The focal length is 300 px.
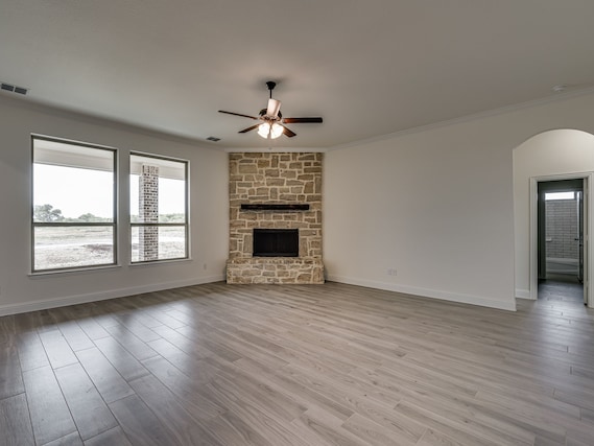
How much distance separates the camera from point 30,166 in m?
4.09

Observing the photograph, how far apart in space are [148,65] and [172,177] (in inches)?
120

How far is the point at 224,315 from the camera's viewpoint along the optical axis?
4.01 metres

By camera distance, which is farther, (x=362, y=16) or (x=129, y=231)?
(x=129, y=231)

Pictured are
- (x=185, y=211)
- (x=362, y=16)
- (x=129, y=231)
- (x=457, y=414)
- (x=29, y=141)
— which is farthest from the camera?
(x=185, y=211)

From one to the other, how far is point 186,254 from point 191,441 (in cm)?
468

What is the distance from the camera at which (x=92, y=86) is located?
3.51m

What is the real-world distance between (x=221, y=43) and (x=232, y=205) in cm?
417

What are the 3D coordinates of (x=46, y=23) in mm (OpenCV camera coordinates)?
(-2110, -1677, 2395)

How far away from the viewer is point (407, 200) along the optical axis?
5.54 meters

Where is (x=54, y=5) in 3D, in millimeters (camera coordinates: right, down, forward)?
(-1865, -1669, 2192)

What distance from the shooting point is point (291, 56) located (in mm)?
2972

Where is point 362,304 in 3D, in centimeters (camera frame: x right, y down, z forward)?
(102, 128, 472)

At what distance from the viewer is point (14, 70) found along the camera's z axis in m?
3.13

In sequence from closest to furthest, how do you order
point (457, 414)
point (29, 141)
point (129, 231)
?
point (457, 414) < point (29, 141) < point (129, 231)

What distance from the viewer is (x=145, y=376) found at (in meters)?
2.40

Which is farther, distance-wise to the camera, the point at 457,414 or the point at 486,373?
the point at 486,373

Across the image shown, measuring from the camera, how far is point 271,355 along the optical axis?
2.84 metres

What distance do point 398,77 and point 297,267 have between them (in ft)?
13.1

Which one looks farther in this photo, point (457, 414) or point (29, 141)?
point (29, 141)

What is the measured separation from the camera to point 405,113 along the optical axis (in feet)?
15.1

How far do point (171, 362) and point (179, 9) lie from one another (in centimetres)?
297

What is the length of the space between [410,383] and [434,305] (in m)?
2.63
